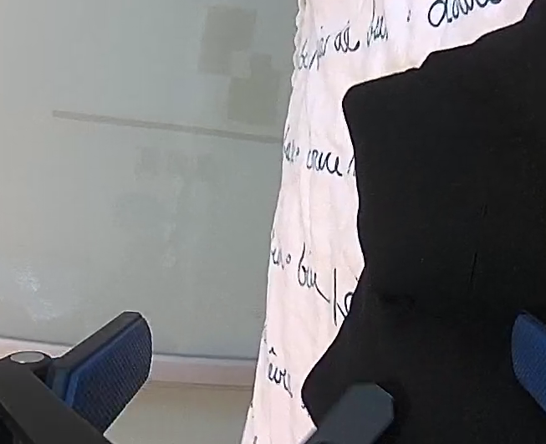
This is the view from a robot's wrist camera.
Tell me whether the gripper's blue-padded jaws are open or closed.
The jaws are open, with a wide gap between them.
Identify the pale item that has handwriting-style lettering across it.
It is a white fabric cover or sheet with a cursive print.
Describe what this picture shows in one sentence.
A black piece of cloth lies on white fabric printed with dark cursive writing, beside a smooth, shiny grey-green surface.
Of the point located at (6, 50) and the surface at (82, 396), is the latter farther from the camera?
Nope
